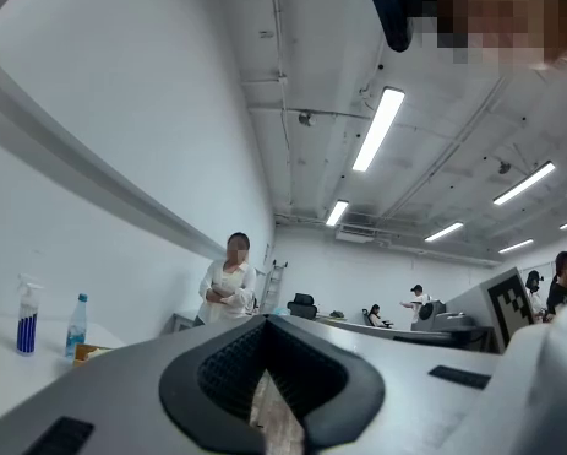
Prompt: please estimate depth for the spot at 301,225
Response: 221.7 in

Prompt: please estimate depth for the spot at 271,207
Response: 179.2 in

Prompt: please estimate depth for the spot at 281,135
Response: 98.9 in

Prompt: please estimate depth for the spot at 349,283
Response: 200.9 in

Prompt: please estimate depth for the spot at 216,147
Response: 57.4 in

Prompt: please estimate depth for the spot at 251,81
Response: 64.3 in

